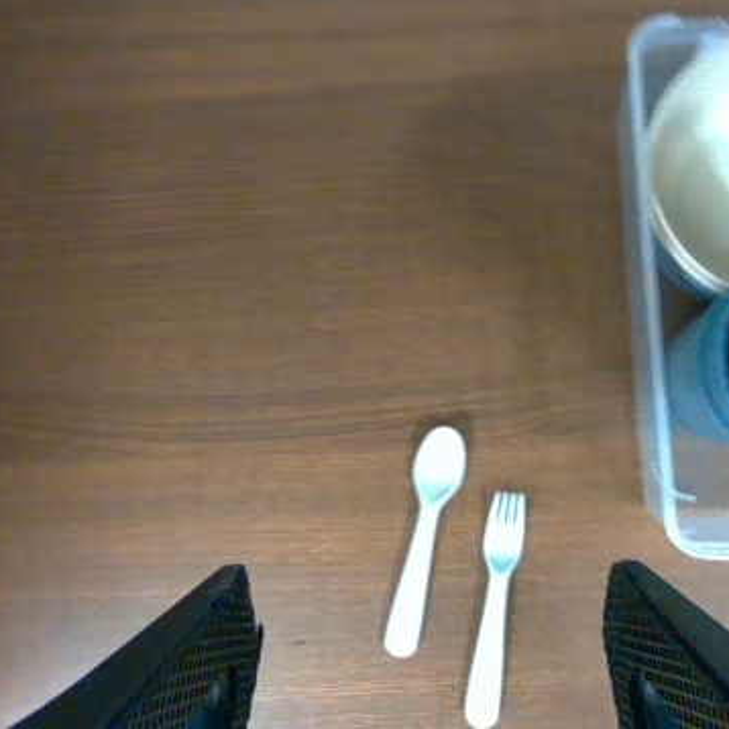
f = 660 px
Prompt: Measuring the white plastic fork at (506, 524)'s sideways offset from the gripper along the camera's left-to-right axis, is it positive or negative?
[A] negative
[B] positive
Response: B

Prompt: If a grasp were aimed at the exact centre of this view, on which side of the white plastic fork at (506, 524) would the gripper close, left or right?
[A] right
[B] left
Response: B

